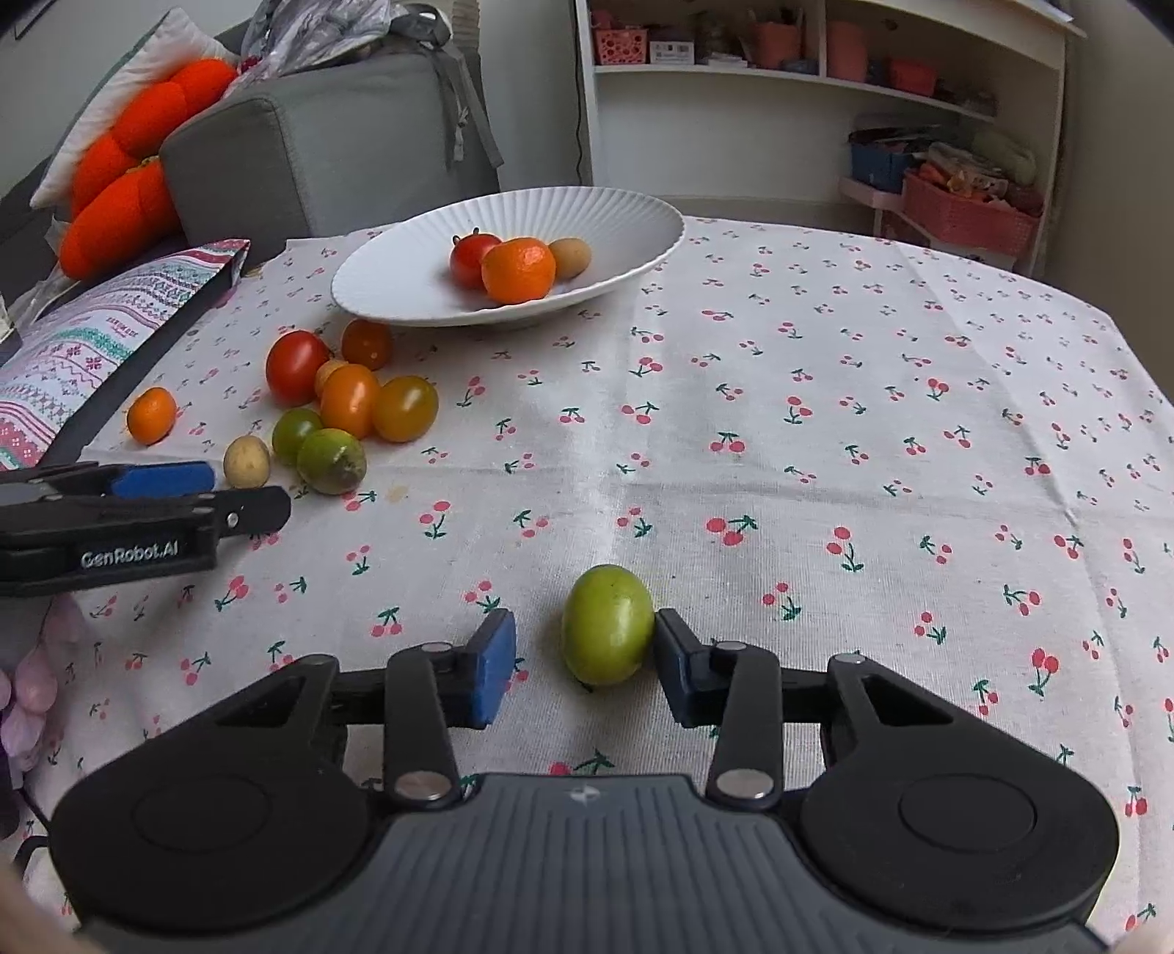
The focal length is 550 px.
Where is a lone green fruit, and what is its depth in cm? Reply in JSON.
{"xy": [608, 624], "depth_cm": 13.1}
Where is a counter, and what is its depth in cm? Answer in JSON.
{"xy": [843, 441], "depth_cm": 21.5}
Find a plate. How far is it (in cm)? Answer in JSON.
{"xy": [412, 287], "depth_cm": 31.3}
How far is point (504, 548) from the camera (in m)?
0.19
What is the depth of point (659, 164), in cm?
117.0
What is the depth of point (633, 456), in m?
0.22
